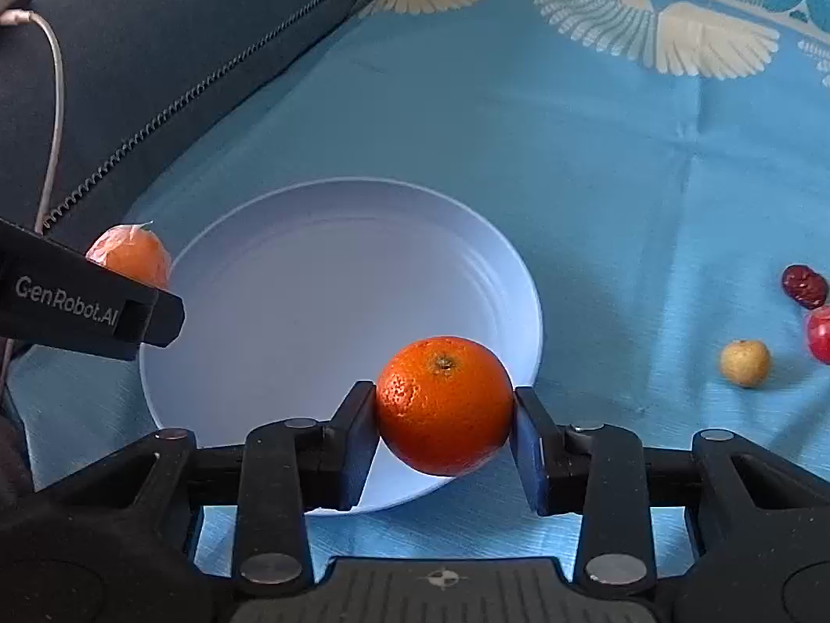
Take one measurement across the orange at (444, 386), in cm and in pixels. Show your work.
Actual size ≈ 3.3 cm
Edge pixels: (444, 336), (444, 476)
Size in pixels = 476 - 336 = 140 px
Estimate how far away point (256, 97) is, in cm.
44.8
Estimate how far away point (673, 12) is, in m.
0.534
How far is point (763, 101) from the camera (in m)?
0.446
